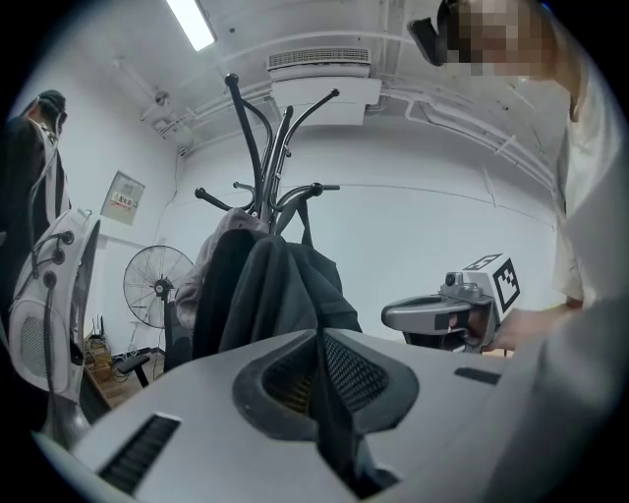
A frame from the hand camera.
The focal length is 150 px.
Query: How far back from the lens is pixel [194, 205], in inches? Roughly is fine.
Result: 61
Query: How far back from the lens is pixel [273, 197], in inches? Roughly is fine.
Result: 11
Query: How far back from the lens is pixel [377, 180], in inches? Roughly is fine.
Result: 51
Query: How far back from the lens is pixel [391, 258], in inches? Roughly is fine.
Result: 46
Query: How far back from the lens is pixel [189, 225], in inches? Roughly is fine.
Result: 59
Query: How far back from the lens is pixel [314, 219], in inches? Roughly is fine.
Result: 51
